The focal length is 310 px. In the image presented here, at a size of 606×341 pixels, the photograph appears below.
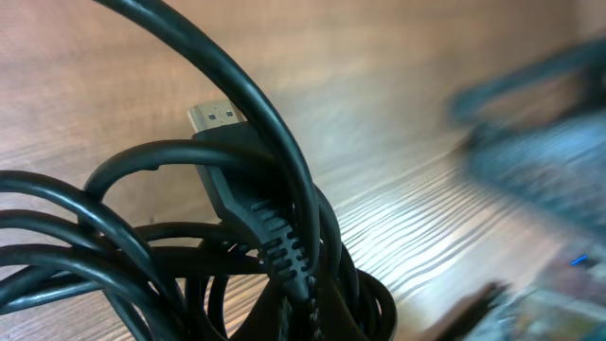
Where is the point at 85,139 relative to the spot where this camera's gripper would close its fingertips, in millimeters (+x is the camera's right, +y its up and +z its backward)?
(-135, 53, -95)

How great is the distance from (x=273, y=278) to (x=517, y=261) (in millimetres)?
494

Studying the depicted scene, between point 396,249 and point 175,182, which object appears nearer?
point 175,182

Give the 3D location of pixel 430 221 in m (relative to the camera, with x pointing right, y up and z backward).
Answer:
(0.142, -0.056, -0.344)

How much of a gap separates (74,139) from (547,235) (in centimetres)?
61.1

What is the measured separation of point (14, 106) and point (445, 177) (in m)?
0.375

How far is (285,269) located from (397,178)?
0.862 ft

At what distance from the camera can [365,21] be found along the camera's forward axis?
28.5 cm

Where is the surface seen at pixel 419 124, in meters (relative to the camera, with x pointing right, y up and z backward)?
(0.124, 0.050, -0.327)

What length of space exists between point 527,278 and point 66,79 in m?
0.593

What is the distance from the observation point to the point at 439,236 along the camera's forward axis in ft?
1.161

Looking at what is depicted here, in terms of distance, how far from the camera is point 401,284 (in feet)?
1.083

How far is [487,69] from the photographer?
37.6cm

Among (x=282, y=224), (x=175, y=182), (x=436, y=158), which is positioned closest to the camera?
(x=282, y=224)

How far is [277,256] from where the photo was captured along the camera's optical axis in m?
0.076

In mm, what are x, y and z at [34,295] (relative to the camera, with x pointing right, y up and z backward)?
(-84, -39, -95)

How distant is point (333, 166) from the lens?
279 millimetres

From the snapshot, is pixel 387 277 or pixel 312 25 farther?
pixel 387 277

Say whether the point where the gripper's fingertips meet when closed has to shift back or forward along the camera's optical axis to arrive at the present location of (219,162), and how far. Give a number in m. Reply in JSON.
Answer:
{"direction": "back", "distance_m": 0.017}

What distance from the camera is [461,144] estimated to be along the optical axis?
36.1 centimetres

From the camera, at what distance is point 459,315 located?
15.11 inches

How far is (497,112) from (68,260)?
450 millimetres

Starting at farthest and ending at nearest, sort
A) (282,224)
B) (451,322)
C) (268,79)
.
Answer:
(451,322) > (268,79) > (282,224)

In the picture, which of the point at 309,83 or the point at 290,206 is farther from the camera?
the point at 309,83

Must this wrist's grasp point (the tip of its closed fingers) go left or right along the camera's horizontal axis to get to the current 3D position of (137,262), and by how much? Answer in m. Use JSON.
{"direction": "left", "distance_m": 0.047}

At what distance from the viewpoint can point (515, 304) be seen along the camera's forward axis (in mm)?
429

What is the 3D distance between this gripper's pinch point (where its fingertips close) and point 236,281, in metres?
0.165
